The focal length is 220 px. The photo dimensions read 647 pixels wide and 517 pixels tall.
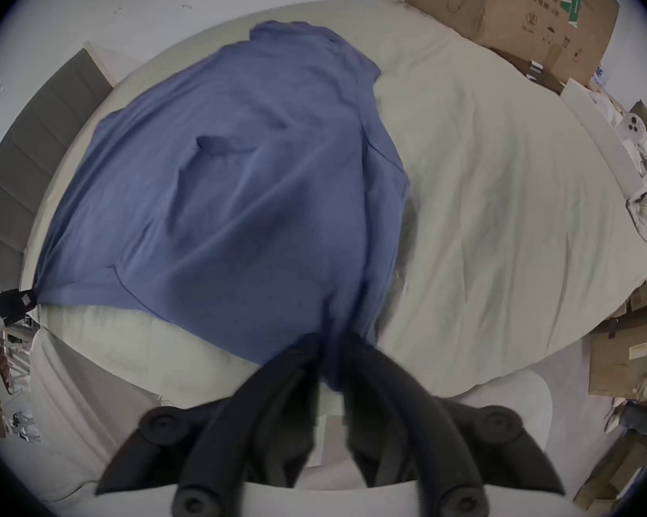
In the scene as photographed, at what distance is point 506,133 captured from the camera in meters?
0.161

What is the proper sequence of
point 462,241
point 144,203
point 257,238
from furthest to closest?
point 144,203 → point 257,238 → point 462,241

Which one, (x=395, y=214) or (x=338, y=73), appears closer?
(x=395, y=214)

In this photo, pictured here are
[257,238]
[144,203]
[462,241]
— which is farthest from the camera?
[144,203]

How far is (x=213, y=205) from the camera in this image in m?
0.184

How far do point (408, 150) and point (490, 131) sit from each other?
11.4cm

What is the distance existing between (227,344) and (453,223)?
0.195 meters

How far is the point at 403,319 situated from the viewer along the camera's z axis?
0.436 feet

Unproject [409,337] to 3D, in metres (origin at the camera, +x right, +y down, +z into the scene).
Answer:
(0.055, 0.051, 0.130)

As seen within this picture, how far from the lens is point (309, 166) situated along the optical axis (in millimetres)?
170

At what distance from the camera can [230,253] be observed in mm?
164

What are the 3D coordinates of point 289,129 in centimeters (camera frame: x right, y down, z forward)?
(-3.3, -12.4, 18.8)

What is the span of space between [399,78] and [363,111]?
0.091 meters

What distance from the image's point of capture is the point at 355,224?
0.153 metres

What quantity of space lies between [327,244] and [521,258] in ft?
0.508

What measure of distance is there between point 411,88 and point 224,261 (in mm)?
266

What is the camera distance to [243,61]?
0.240 meters

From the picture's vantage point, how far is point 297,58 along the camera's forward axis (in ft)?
0.730

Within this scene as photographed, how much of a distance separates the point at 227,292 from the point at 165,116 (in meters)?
0.302

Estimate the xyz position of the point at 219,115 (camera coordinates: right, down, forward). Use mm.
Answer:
(-128, -171, 212)

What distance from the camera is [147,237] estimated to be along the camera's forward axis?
0.589 ft

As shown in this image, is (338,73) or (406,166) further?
(338,73)
